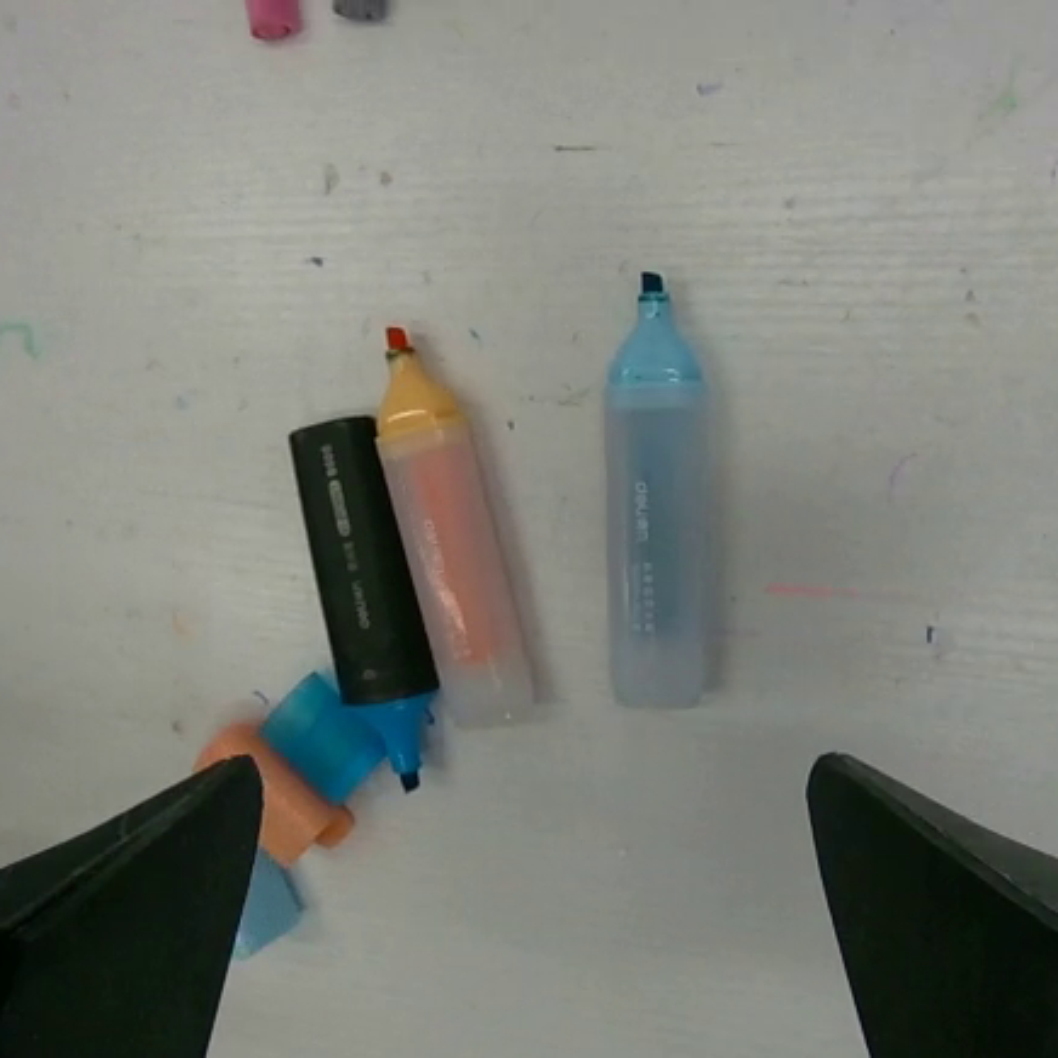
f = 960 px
the blue cap at x=323, y=741 span across = 0.022 m
the blue cap at x=323, y=741 end-to-end length = 0.031 m
